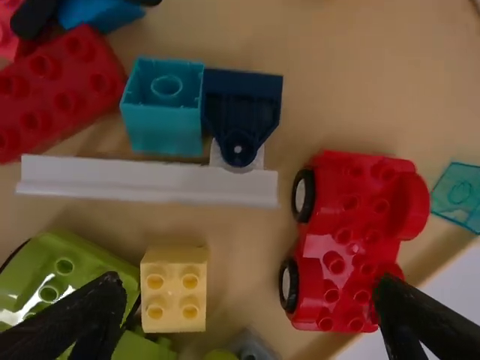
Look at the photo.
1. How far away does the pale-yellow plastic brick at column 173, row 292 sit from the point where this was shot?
0.144m
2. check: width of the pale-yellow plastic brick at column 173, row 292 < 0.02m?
no
